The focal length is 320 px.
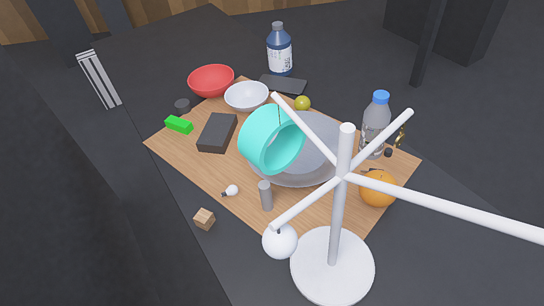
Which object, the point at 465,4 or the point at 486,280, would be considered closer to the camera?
the point at 486,280

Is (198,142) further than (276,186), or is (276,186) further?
(198,142)

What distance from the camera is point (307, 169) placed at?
0.71 meters

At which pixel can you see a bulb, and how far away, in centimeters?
(230, 191), 66.6 centimeters

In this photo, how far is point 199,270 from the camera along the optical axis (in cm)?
145.2

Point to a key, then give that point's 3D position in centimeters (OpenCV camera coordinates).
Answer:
[401, 137], at (17.8, -2.2, 44.3)

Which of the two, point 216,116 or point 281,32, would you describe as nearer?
point 216,116

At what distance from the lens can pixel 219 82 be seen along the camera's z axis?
0.96 meters

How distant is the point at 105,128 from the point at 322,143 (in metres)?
2.16

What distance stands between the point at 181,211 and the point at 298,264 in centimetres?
26.9

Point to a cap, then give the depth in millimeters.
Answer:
(182, 106), 866 millimeters

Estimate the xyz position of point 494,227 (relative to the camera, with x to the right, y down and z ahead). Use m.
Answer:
(0.168, 0.056, 0.242)

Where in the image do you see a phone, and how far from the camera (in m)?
(283,84), 0.919 m

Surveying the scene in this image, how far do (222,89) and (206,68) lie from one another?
0.12 meters

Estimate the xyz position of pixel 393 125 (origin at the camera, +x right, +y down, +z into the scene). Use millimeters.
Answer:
(152, -35, 403)

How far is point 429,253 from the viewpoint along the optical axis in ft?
1.84

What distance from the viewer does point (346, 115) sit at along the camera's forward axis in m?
0.82

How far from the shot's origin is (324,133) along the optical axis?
77.1 cm

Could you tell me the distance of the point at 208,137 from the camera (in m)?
0.77

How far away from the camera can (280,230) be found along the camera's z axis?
1.098 ft

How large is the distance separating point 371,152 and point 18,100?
1.04m
